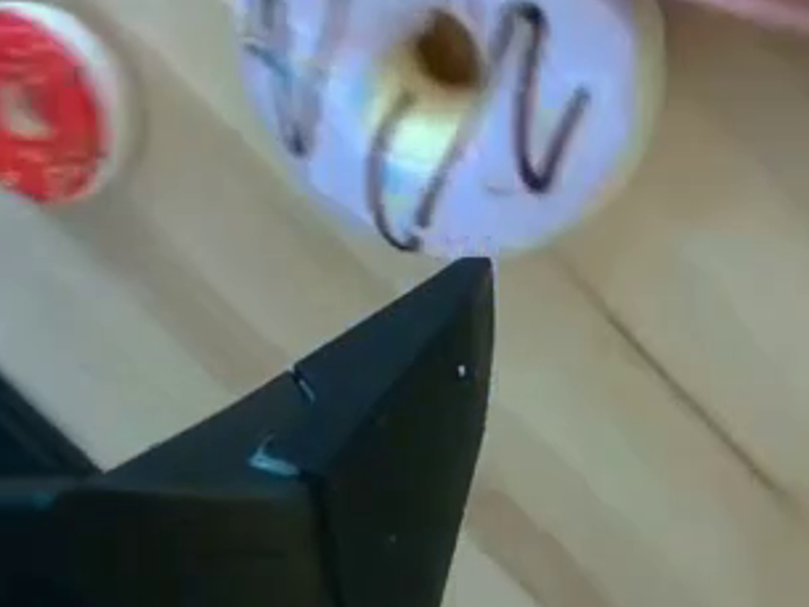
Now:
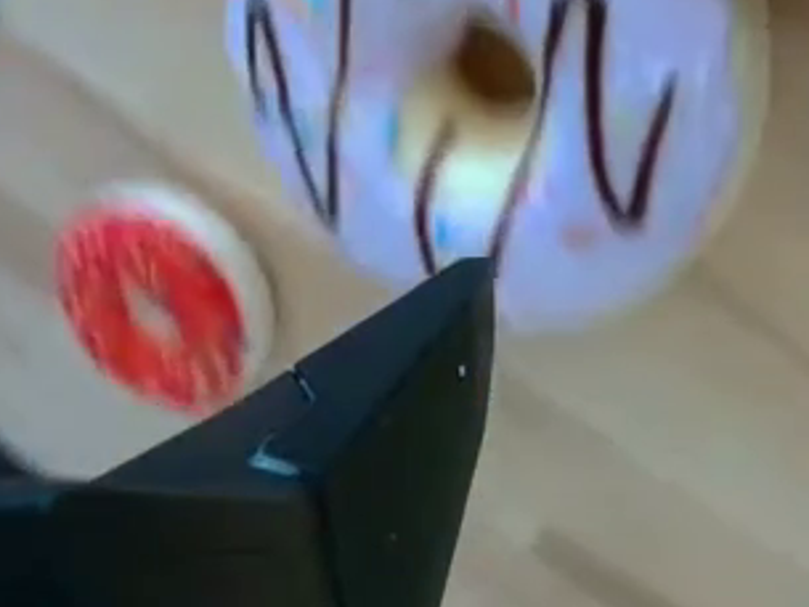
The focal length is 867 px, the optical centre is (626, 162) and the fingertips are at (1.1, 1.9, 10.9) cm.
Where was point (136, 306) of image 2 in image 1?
[9, 109]
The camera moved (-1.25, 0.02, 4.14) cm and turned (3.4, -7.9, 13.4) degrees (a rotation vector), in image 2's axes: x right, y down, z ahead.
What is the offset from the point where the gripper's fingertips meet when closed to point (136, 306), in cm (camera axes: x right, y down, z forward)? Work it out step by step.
In image 1: (9, 109)
Lens distortion: too large to triangulate
Estimated depth ≈ 18.1 cm
Right of the camera = (x − centre x) × depth / focal length = (136 − 626) × 18.1 / 867 = -10.2 cm
Down from the camera = (y − centre y) × depth / focal length = (306 − 162) × 18.1 / 867 = 3.0 cm
From the fingertips = (right, down, depth) − fingertips = (-10.2, 3.0, 18.1) − (1.1, 1.9, 10.9) = (-11.3, 1.1, 7.2) cm
Is that point where the fingertips would close? no
